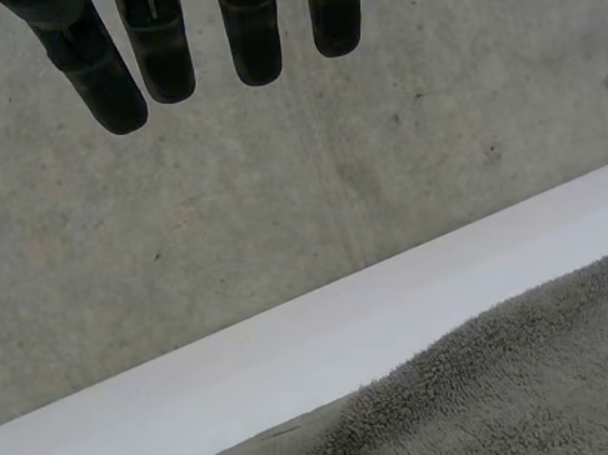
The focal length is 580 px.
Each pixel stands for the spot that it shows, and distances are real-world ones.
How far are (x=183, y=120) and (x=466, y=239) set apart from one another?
335mm

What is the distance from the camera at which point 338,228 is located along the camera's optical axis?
0.679 metres

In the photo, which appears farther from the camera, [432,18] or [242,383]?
[432,18]

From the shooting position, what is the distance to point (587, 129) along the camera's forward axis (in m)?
0.763

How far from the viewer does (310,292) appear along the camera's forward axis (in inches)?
26.21

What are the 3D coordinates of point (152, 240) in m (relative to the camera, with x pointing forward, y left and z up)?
(0.626, 0.158, -0.015)

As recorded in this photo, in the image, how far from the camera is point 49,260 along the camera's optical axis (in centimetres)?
60.1

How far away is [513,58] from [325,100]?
0.838 ft

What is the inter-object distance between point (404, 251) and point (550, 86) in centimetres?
29.2

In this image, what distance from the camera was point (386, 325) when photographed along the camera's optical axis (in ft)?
1.582

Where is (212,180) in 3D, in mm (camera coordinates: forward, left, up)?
(639, 96, 50)

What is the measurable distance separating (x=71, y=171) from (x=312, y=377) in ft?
1.103

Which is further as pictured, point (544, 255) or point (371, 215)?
point (371, 215)

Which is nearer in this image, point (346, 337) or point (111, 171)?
point (346, 337)

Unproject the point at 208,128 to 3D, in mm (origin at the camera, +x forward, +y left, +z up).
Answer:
(636, 100, 104)

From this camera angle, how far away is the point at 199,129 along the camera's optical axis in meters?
0.634

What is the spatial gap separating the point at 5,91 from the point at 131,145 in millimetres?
121

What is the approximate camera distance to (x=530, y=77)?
735 millimetres

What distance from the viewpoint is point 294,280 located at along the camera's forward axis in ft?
2.189

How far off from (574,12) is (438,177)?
0.946 ft

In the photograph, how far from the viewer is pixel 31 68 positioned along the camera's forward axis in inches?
23.25
